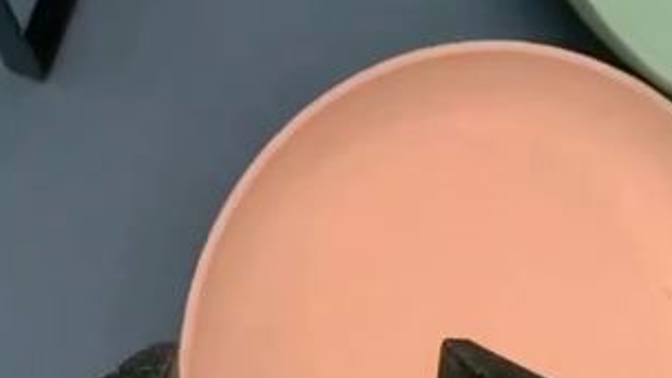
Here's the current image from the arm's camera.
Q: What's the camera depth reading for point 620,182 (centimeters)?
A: 24.1 centimetres
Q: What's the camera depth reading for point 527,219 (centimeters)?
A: 23.4 centimetres
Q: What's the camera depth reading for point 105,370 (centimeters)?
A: 19.7 centimetres
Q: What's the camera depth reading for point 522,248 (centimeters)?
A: 23.2 centimetres
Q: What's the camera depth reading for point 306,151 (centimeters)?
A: 20.5 centimetres
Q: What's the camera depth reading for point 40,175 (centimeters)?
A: 20.0 centimetres
